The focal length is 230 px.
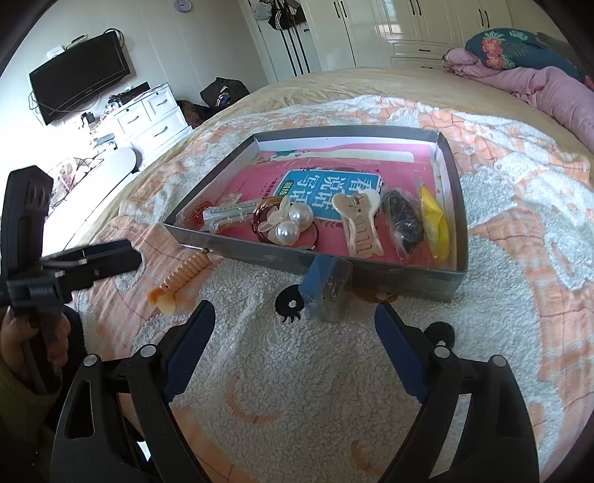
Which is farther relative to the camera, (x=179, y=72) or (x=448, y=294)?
(x=179, y=72)

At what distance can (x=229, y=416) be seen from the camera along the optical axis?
11.7 cm

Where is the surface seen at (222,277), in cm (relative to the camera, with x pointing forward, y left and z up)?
(20.8, 6.9, -3.1)

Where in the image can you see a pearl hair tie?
[286,225]

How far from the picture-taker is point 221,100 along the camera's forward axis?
1.80 metres

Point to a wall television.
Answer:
[80,76]

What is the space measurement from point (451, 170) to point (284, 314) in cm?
21.5

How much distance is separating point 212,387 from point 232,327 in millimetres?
52

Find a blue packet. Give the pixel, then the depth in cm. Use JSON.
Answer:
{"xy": [327, 288], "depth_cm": 13.5}

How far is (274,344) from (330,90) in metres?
0.82

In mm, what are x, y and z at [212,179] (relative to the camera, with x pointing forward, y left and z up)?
(302, 118, 93)

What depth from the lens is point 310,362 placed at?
13.6 cm

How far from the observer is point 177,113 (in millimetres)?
1307

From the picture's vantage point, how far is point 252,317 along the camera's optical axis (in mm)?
169

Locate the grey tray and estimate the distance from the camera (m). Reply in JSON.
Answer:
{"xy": [371, 266], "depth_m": 0.140}

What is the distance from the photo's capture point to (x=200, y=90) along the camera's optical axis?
1758mm

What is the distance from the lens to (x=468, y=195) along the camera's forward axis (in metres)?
0.19

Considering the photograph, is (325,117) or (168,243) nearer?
(168,243)

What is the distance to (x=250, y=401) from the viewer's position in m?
0.12

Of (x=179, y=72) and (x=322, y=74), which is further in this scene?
(x=179, y=72)

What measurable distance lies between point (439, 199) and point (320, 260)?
0.526 feet
